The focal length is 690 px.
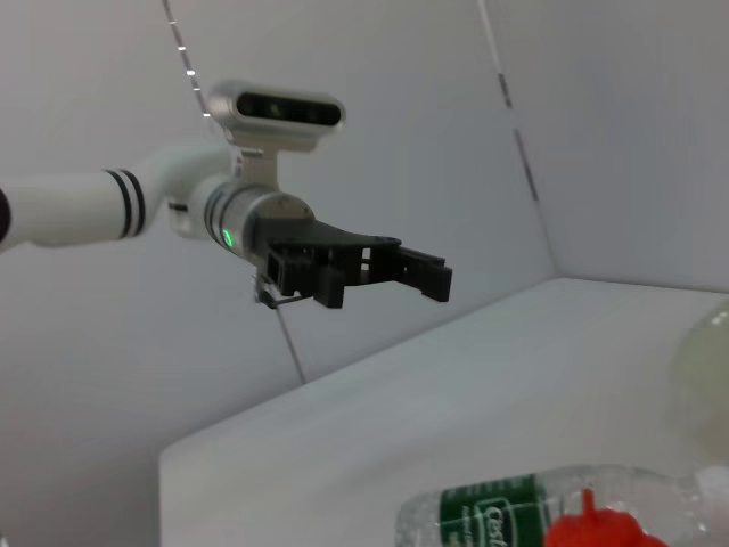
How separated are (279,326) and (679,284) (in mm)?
494

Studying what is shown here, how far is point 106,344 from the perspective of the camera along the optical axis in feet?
2.823

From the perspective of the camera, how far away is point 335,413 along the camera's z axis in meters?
0.775

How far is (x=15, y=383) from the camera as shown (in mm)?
835

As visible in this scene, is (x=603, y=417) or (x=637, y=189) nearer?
(x=603, y=417)

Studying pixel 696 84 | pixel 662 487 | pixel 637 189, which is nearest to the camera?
pixel 662 487

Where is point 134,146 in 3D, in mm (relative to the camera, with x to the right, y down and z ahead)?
(-289, -157, 848)

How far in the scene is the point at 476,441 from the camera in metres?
0.586

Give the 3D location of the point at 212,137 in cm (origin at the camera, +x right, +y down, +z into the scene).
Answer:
(-20.1, -17.3, 87.1)

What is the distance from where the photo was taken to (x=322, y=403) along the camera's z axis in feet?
2.695

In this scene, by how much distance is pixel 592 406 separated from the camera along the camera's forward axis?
0.578m

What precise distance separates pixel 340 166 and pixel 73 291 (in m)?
0.367

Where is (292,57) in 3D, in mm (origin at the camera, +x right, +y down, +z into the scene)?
(-103, -279, 889)

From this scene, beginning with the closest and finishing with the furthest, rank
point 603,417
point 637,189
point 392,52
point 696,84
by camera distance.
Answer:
point 603,417 < point 696,84 < point 637,189 < point 392,52

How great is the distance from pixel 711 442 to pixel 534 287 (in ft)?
1.841

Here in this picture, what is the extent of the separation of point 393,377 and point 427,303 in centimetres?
18.1

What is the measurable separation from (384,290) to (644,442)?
0.507 meters

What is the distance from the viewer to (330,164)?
91.8 cm

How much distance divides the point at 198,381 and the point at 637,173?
59.2cm

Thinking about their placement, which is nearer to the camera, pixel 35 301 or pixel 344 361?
pixel 35 301

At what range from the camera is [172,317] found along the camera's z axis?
881 millimetres

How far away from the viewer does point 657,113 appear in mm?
721

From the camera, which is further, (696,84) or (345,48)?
(345,48)
